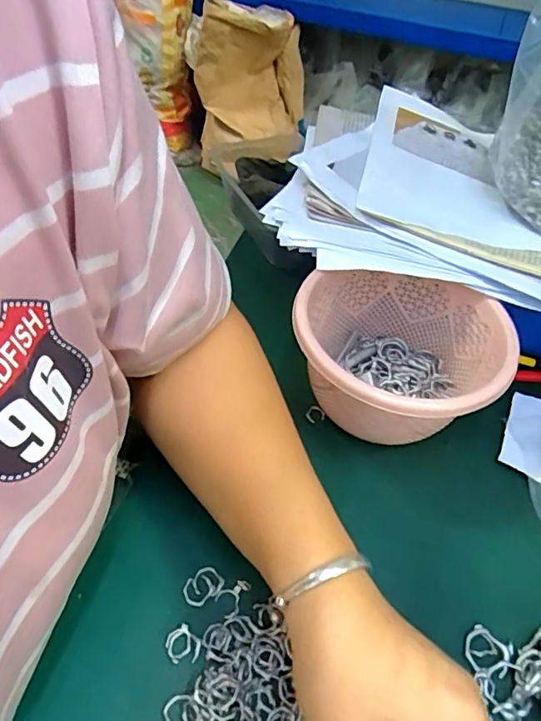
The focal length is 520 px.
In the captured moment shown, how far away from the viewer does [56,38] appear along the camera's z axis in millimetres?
158

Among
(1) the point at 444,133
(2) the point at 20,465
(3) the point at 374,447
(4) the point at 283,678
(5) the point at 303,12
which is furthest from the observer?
(5) the point at 303,12

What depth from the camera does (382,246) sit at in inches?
15.54

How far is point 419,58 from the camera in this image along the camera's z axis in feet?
6.745

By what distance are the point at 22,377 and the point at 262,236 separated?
37.1 cm

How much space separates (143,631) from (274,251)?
0.353 meters

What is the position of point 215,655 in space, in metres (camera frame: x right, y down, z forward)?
(-0.030, 0.163, 0.286)

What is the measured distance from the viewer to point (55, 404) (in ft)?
0.674

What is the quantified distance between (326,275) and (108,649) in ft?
0.907

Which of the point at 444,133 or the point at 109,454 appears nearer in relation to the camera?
the point at 109,454

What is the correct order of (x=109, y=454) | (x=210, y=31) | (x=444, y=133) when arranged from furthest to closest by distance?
(x=210, y=31) → (x=444, y=133) → (x=109, y=454)

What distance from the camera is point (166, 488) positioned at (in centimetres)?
35.5

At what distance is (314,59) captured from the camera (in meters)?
2.331

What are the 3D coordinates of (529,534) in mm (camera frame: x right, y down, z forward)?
(180, 121, 360)

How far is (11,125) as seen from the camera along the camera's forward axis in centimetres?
15.4

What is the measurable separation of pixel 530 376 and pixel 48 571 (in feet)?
1.283

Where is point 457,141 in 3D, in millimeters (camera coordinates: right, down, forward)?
(185, -218, 514)

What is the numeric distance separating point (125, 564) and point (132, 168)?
238 mm

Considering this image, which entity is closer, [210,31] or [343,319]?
[343,319]

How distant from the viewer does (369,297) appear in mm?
430

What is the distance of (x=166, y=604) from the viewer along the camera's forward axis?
30.6 centimetres

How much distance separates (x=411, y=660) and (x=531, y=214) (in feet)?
1.152

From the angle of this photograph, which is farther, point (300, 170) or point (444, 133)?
point (444, 133)
